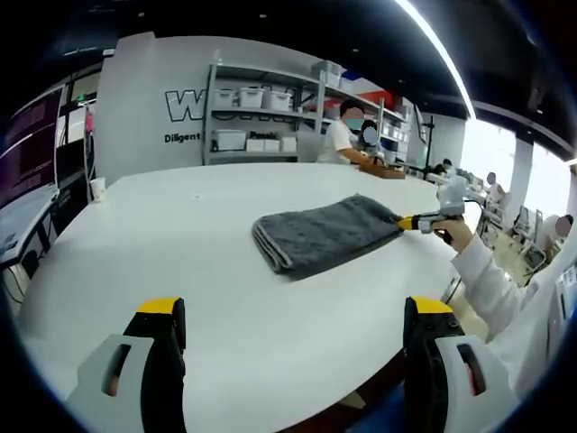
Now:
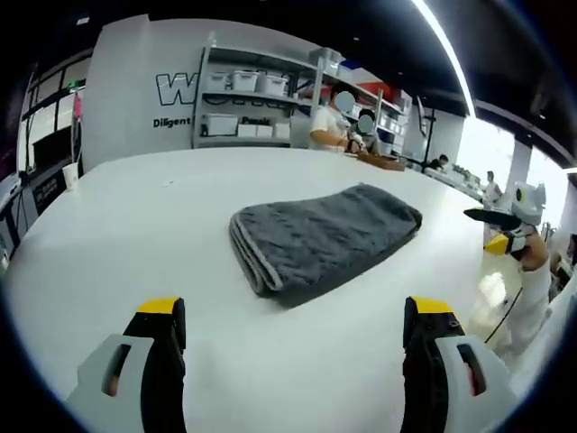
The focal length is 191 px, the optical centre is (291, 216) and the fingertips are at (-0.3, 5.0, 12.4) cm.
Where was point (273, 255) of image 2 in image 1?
[285, 246]
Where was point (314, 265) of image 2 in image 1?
[313, 252]
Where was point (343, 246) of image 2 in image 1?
[335, 241]
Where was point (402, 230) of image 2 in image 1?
[385, 230]
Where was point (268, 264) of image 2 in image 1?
[282, 252]
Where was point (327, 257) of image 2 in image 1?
[322, 248]
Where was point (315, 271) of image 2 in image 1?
[313, 256]
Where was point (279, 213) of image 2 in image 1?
[288, 220]
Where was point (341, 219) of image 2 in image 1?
[335, 223]
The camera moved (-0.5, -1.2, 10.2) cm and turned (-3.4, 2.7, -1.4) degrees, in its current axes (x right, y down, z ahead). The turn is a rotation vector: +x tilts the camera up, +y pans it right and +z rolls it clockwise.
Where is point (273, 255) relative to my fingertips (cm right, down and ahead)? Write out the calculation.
Match in image 1: (285, 246)
Lens distortion: small
With the camera's turn undone = (285, 246) rotated by (3.4, -2.7, 1.4) degrees = (275, 234)
Disparity in y = 234 − 255 = -21 px
Pixels from centre = 234 − 216 = 18 px
Depth = (focal length × move down − pixels from centre × move ahead) / disparity = (191 × (-1.2) − 18 × 10.2) / (-21) = (-229.2 − 183.6) / (-21) = -412.8 / (-21) = 19.7 cm
Right of the camera ≈ -2.0 cm
Down from the camera ≈ 4.1 cm
From the fingertips = (right, down, depth) − fingertips = (-2.0, 4.1, 19.7) − (-0.3, 5.0, 12.4) = (-1.7, -0.9, 7.3) cm
Would closing now pinch that exact spot? no
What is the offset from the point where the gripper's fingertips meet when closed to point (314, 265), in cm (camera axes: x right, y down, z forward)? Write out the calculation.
Match in image 1: (313, 252)
Lens distortion: small
With the camera's turn undone = (313, 252) rotated by (3.4, -2.7, 1.4) degrees = (303, 241)
Disparity in y = 241 − 265 = -24 px
Pixels from centre = 241 − 216 = 25 px
Depth = (focal length × move down − pixels from centre × move ahead) / disparity = (191 × (-1.2) − 25 × 10.2) / (-24) = (-229.2 − 255) / (-24) = -484.2 / (-24) = 20.2 cm
Right of the camera = (x − centre x) × depth / focal length = (314 − 291) × 20.2 / 191 = 2.4 cm
Down from the camera = (y − centre y) × depth / focal length = (265 − 216) × 20.2 / 191 = 5.2 cm
From the fingertips = (right, down, depth) − fingertips = (2.4, 5.2, 20.2) − (-0.3, 5.0, 12.4) = (2.7, 0.2, 7.8) cm
Would closing now pinch that exact spot? no
